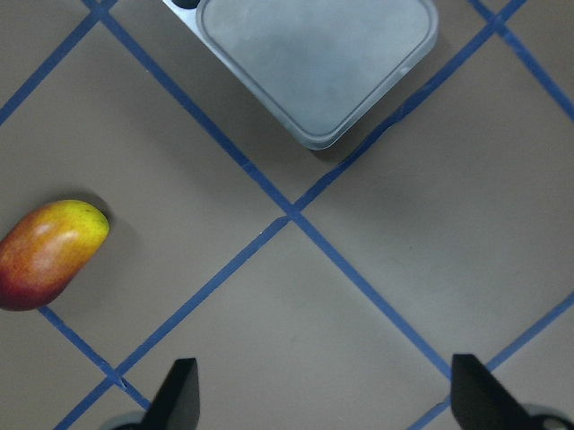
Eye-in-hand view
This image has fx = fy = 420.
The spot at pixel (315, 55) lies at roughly 13 inches from the camera.
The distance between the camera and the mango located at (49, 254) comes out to 13 inches.
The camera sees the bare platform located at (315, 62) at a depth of 13 inches.
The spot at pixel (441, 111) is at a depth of 14 inches.
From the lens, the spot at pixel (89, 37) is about 14 inches away.
